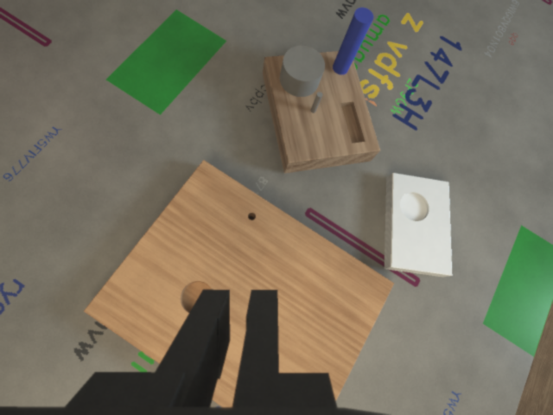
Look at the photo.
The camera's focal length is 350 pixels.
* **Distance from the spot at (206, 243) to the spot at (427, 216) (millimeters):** 157
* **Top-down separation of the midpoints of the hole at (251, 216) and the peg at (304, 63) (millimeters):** 110
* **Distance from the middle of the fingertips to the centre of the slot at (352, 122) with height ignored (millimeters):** 157
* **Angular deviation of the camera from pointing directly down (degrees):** 18
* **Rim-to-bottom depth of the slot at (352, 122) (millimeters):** 5
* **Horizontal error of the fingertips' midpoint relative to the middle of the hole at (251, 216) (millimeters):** 63
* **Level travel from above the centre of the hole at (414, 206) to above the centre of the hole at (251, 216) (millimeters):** 118
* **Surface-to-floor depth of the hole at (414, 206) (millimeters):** 3
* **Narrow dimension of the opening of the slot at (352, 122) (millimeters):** 10
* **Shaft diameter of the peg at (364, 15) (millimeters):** 13
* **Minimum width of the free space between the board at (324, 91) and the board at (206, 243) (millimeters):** 29
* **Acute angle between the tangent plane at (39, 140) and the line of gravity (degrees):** 90
